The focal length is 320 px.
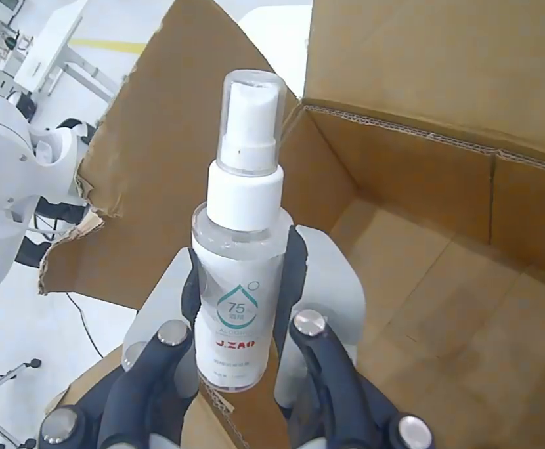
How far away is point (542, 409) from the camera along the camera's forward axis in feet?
0.757

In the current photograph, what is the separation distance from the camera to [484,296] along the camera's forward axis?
0.282m

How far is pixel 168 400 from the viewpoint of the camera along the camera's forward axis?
73 millimetres

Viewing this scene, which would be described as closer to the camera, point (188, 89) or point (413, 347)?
point (188, 89)

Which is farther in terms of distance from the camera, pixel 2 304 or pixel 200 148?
pixel 2 304

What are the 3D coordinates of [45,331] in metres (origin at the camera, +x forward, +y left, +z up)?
(1.815, 1.446, -0.675)

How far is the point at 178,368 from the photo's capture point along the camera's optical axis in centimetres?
7.7

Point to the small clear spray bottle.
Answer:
[237,262]

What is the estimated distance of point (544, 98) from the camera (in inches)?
5.84

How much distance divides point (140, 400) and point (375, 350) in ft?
0.957

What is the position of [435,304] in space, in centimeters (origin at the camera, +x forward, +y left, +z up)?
(30.0, -15.3, -7.5)

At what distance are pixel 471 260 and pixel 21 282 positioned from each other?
9.578ft

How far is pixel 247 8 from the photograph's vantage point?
1.934m

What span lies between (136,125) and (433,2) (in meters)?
0.186

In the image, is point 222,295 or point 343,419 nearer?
point 343,419

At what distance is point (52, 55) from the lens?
5.086 feet

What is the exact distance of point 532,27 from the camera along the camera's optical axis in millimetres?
143

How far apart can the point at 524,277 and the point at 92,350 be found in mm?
1822
